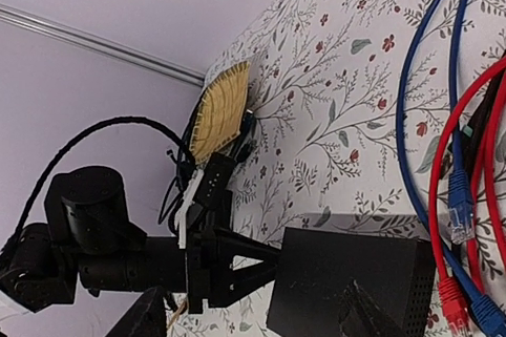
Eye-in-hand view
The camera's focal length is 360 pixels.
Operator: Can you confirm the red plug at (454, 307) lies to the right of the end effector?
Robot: Yes
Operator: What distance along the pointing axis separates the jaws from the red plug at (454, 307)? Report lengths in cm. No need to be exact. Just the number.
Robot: 4
